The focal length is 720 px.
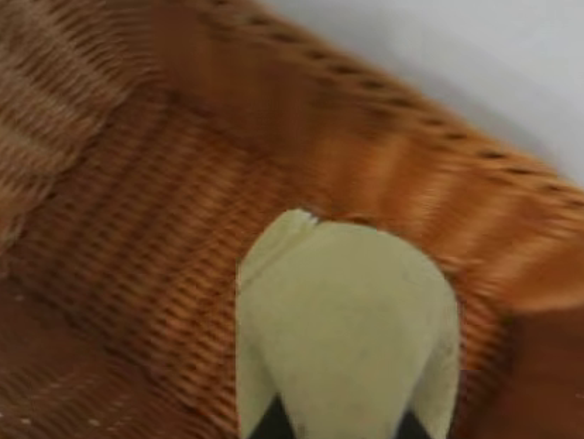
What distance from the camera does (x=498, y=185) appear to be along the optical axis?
0.26m

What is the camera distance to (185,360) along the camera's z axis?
330 mm

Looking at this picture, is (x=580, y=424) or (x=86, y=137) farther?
(x=86, y=137)

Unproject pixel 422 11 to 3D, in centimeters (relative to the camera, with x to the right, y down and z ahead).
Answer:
(6.5, -10.4, 36.3)

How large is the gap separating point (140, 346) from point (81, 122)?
0.353 feet

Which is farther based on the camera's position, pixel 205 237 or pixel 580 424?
pixel 205 237

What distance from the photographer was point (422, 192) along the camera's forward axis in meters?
0.29

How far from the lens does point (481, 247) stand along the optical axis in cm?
30.0

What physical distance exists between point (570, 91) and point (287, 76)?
0.492 ft

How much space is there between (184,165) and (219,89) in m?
0.05

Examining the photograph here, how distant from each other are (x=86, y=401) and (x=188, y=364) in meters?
0.05

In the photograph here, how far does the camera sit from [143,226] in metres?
0.35

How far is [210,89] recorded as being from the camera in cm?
32.8

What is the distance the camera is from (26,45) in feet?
0.97

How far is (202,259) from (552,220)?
160mm

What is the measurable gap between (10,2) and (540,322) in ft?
0.81

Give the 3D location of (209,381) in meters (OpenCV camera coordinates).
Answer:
(-0.037, 0.073, 0.328)

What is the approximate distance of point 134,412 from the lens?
0.30 metres

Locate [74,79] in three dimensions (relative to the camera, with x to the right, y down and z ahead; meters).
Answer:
(-0.095, -0.061, 0.329)

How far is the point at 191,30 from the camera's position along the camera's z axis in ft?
0.97
